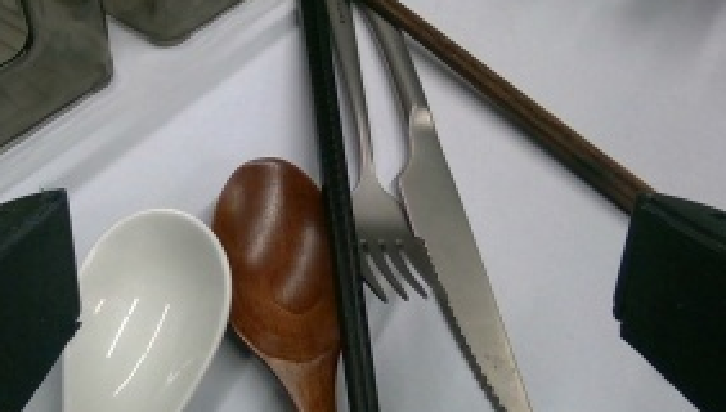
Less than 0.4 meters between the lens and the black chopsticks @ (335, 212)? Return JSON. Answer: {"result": true}
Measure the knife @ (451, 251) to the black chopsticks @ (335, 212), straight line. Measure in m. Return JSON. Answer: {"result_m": 0.042}
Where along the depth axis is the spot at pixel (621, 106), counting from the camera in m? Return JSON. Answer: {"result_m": 0.260}
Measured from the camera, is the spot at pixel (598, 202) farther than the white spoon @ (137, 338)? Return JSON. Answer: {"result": true}
